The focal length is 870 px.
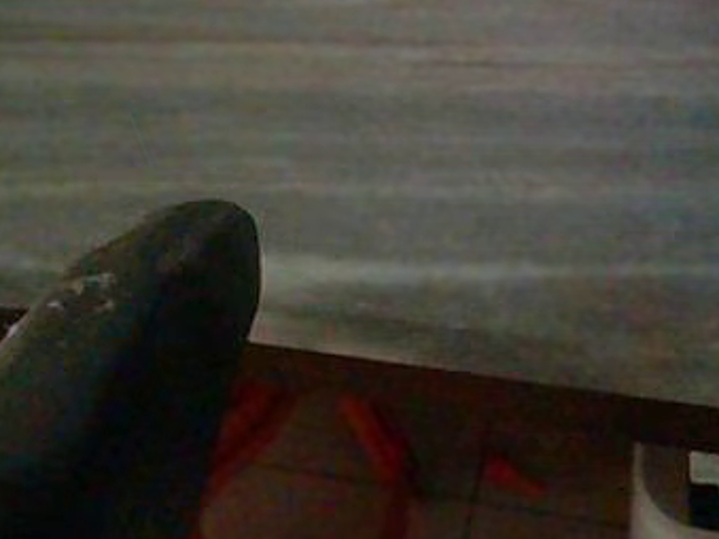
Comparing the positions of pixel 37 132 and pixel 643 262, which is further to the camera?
pixel 37 132

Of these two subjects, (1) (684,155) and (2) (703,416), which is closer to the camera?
(2) (703,416)

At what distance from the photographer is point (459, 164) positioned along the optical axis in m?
0.175

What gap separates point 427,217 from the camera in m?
0.166

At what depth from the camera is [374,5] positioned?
221mm

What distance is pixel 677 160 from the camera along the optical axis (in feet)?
0.548

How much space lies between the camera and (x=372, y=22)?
21.6cm

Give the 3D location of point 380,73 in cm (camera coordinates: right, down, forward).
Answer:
(0.5, -4.6, 20.1)

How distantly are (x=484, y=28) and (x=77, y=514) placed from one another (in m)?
0.170

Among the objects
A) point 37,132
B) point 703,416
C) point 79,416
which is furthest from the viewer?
point 37,132

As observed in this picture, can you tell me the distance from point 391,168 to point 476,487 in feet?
2.486

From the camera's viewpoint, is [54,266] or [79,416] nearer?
[79,416]

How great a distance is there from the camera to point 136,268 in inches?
3.13

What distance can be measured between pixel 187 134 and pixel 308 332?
0.062m

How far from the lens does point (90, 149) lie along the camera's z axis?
7.63 inches

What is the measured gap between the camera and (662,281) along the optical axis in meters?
0.148

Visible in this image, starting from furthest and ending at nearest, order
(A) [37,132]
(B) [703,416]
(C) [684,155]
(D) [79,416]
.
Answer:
(A) [37,132] > (C) [684,155] > (B) [703,416] > (D) [79,416]

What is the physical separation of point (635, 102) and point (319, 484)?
2.412 feet

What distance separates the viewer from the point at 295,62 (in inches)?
8.17

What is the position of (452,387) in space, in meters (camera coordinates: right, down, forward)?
(0.016, 0.020, 0.151)

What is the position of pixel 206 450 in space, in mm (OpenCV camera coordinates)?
(-14, 17, 87)

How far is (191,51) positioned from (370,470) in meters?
0.700
